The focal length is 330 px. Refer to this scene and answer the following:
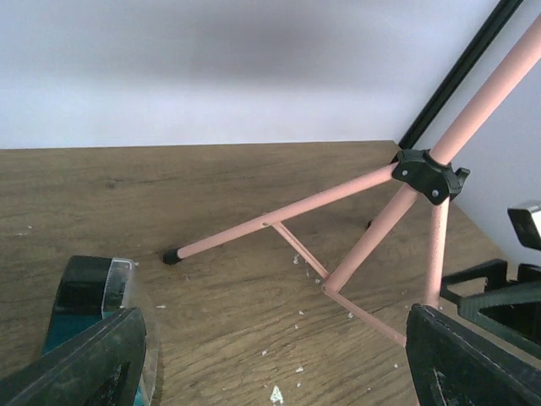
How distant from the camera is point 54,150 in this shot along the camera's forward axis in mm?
511

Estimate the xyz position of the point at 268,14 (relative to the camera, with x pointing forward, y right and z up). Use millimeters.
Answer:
(511, -9, 297)

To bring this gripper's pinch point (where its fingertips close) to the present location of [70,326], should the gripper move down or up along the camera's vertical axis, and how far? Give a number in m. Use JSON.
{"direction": "down", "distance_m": 0.033}

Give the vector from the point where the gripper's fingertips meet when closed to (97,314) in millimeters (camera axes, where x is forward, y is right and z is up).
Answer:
(89, -99, -26)

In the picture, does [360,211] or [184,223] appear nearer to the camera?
[184,223]

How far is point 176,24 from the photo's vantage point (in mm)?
463

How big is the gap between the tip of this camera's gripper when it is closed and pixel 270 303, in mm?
365

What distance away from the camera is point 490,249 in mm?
705

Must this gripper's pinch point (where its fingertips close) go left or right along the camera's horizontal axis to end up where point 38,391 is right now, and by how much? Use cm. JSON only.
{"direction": "left", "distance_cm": 3.9}

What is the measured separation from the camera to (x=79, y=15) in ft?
1.338

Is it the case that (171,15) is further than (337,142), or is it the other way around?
(337,142)

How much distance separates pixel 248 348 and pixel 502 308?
0.890 ft

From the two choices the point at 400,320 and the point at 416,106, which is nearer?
the point at 400,320

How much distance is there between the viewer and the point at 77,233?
0.427m

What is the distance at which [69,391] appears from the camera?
0.202ft

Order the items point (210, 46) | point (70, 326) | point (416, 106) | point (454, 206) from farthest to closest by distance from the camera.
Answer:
point (416, 106)
point (454, 206)
point (210, 46)
point (70, 326)

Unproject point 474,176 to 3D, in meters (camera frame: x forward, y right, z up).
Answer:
(0.806, 0.493, 0.073)

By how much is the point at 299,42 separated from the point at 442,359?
590mm

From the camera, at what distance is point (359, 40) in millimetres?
623

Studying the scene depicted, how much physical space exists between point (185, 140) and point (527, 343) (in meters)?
0.562

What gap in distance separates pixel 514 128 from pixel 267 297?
67.5cm

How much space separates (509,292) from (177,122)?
0.526 meters

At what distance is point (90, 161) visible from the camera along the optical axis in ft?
1.699

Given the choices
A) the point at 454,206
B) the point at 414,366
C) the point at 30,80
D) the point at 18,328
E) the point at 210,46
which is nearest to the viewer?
the point at 414,366

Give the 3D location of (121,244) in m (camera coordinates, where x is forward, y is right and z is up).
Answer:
(0.437, -0.202, -0.050)

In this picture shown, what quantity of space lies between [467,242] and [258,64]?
0.556 m

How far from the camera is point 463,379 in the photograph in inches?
2.67
